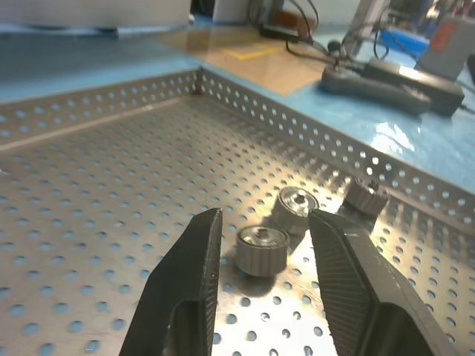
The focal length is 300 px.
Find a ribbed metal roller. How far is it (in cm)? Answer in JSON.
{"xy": [367, 196], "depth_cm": 27.7}
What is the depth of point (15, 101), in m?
0.249
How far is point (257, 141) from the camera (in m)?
0.358
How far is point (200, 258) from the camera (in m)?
0.074
